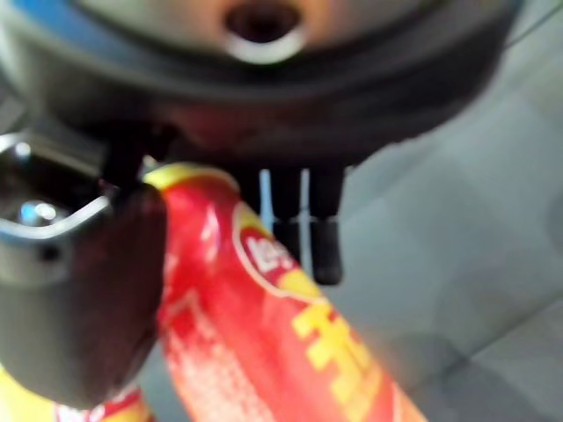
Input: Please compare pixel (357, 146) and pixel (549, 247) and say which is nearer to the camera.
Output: pixel (357, 146)
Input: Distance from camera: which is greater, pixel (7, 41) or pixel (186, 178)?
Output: pixel (186, 178)
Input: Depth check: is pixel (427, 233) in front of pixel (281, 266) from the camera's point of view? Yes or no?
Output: No.
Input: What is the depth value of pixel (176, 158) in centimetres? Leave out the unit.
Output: 7.6
